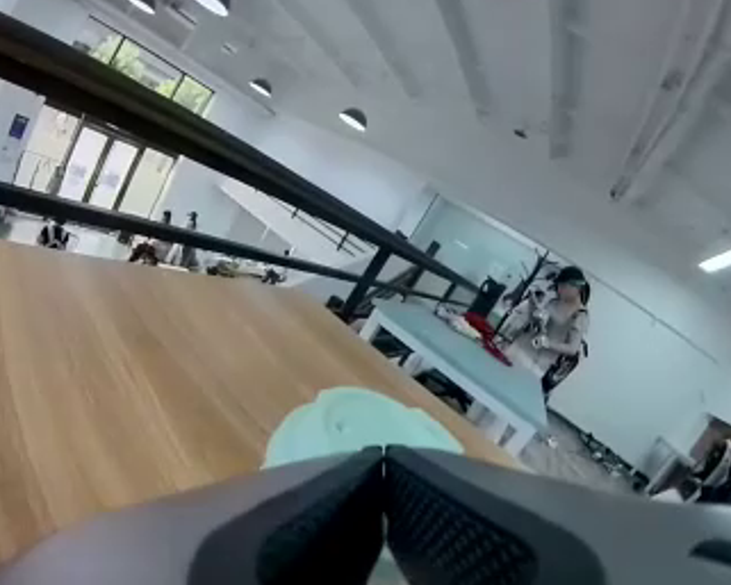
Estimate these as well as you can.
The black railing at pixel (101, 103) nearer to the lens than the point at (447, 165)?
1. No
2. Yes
2

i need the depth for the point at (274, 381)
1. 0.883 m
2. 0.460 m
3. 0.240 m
2

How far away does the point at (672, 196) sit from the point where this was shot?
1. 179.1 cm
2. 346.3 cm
2

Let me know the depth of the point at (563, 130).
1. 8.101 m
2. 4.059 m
2

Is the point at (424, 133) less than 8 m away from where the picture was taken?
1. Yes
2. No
1

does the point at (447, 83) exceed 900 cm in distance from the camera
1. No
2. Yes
1

